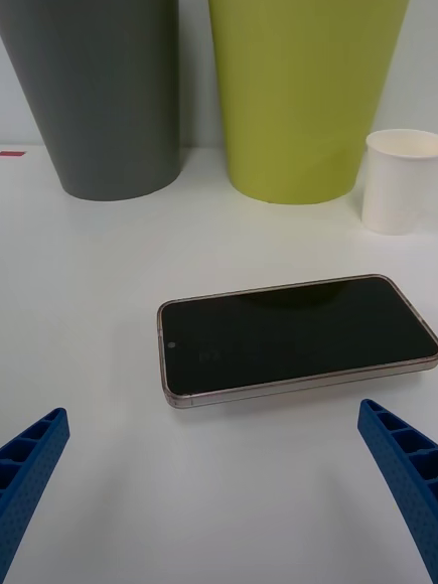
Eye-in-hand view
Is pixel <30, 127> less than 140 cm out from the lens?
yes

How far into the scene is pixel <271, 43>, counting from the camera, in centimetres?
34.2 cm

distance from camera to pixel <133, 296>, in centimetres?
33.1 cm

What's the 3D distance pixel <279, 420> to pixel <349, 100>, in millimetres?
305 mm

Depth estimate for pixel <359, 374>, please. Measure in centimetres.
21.9 cm

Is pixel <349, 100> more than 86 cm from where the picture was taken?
no

